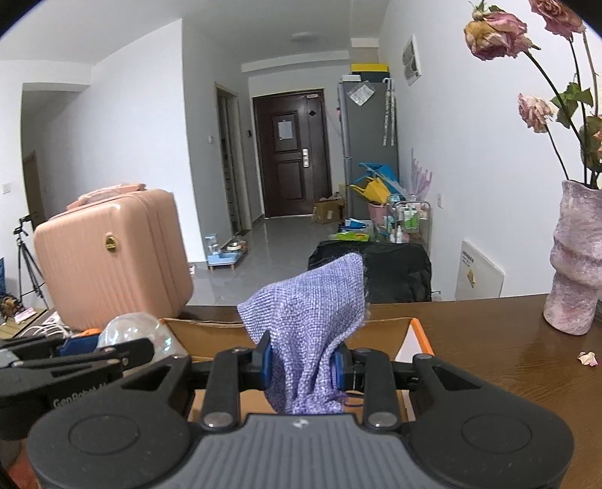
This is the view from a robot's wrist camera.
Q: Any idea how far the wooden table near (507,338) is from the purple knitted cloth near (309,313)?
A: 1.2 feet
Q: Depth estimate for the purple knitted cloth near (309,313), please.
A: 0.4 feet
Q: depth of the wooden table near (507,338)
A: 1.1 feet
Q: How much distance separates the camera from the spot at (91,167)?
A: 7.8 feet
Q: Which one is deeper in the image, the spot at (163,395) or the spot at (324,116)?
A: the spot at (324,116)
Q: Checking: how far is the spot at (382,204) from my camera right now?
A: 7.5 feet
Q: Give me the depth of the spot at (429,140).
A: 5.1 feet
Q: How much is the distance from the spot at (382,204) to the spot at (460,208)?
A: 3.6 feet
